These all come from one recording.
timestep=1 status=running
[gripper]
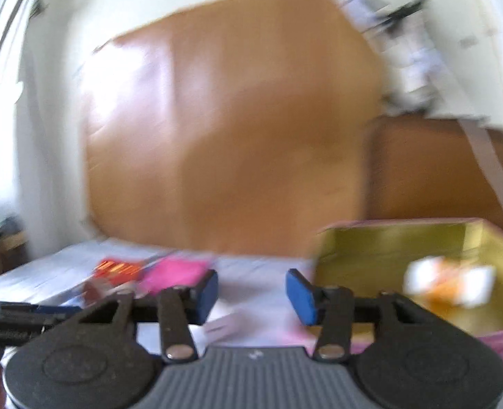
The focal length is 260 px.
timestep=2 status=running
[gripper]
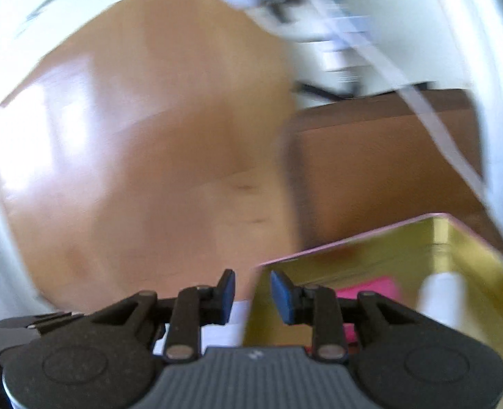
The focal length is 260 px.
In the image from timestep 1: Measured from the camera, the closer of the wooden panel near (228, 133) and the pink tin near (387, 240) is the pink tin.
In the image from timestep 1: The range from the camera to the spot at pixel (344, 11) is 33.2 cm.
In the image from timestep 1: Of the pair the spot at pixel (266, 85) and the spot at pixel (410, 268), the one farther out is the spot at pixel (266, 85).
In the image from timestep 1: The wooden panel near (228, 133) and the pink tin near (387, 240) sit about 32.3 cm from each other.
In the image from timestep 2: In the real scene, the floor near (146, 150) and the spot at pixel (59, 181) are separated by 20.8 cm, point to point.
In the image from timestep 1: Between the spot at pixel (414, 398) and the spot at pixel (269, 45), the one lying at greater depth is the spot at pixel (269, 45).
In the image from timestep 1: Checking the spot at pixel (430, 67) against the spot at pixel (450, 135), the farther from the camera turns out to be the spot at pixel (450, 135).
